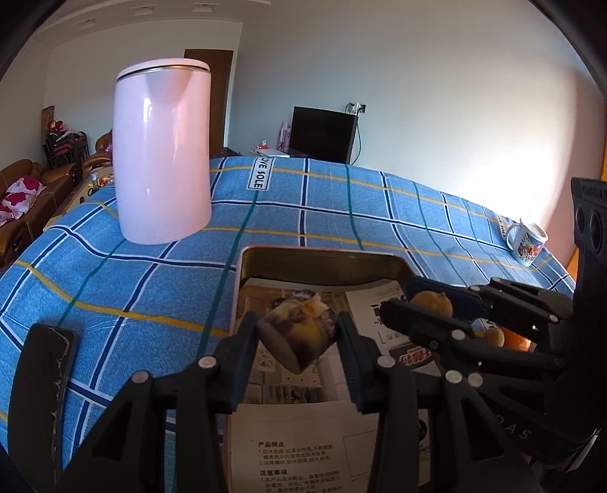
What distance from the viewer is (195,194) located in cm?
25.7

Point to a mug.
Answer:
(527, 239)

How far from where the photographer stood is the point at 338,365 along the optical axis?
15.6cm

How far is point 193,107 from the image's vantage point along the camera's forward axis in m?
0.193

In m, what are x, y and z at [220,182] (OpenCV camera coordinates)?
(-0.130, -0.131, 0.365)

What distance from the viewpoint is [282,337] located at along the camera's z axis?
9.2 cm

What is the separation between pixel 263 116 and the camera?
2607mm

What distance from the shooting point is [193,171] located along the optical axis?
24.1cm

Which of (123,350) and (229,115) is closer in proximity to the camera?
(123,350)

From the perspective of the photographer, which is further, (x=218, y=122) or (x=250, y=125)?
(x=218, y=122)

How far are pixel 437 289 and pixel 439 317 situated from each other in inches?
1.28

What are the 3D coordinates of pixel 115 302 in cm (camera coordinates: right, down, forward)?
(-16.4, 3.8, 16.0)

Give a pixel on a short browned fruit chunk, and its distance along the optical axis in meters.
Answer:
(300, 338), 0.093 meters

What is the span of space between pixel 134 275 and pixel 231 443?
0.179 m

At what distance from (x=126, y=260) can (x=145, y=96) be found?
0.177 meters

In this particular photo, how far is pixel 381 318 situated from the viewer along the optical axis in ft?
0.398

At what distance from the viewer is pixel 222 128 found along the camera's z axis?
3660mm

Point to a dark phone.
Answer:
(42, 379)

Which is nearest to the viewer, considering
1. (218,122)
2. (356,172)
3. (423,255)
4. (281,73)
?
(423,255)

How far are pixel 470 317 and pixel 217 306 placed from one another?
0.188 meters

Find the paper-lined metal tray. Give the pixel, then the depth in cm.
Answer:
[323,260], 20.5 cm
